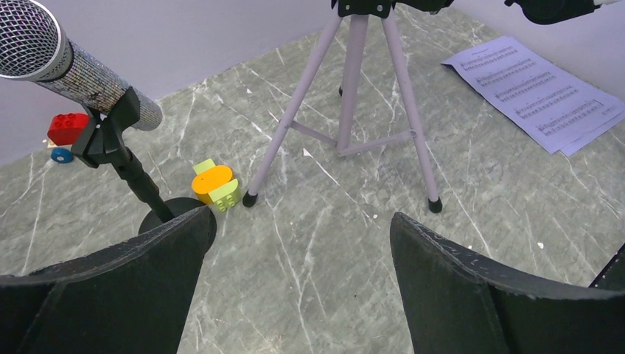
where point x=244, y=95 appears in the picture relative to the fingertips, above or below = Above.
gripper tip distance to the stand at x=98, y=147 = 23.1 cm.
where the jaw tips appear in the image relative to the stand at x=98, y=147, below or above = Below.
